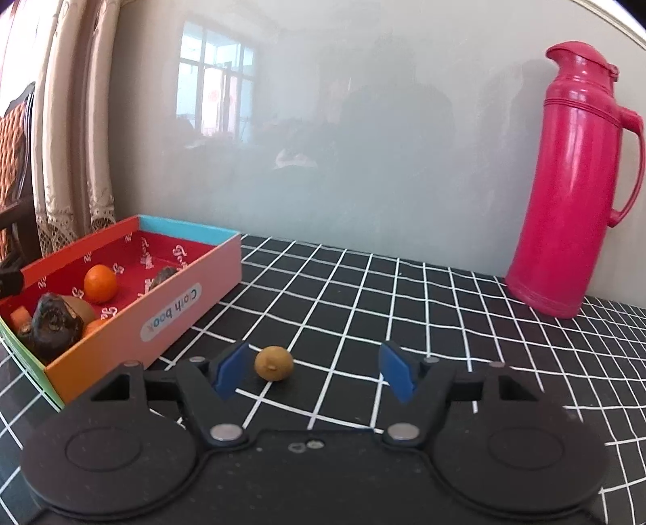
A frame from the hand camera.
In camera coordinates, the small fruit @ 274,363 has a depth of 20.0 cm.
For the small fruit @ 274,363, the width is 2.8 cm.
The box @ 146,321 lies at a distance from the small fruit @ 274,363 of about 9.8 cm.
